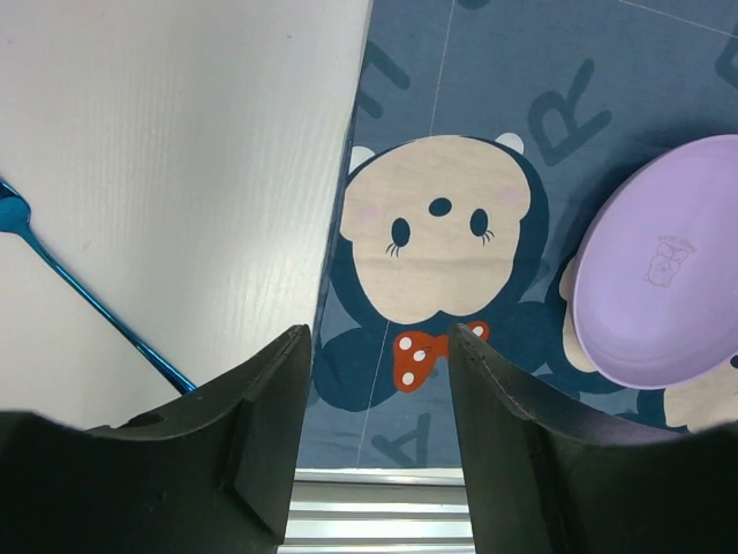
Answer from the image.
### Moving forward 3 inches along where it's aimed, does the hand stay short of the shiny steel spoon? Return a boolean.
true

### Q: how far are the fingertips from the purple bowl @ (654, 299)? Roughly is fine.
12 inches

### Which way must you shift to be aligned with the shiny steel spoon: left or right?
left

